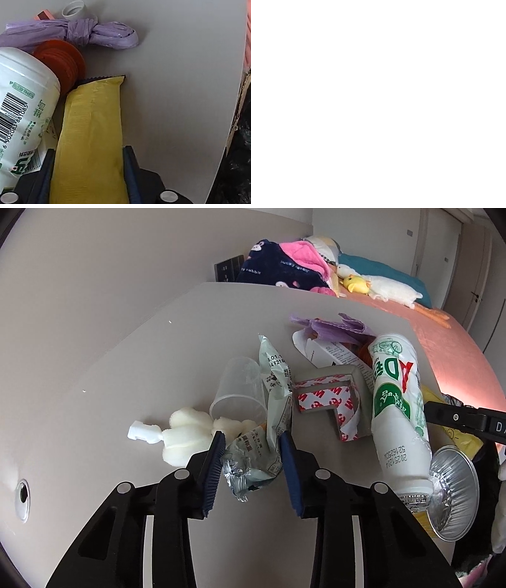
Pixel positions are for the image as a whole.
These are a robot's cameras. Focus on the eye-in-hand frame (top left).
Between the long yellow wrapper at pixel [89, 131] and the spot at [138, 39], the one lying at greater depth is the spot at [138, 39].
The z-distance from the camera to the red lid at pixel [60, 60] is 151 mm.
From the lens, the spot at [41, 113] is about 124 mm away.
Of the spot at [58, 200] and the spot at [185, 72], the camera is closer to the spot at [58, 200].
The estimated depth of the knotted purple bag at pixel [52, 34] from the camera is 169 mm.
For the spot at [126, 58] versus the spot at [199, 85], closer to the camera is the spot at [199, 85].
